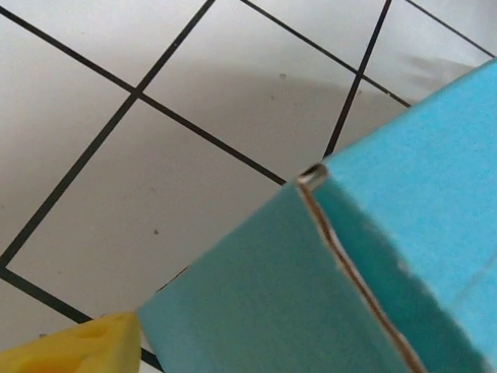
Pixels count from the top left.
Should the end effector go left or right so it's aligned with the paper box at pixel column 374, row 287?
right
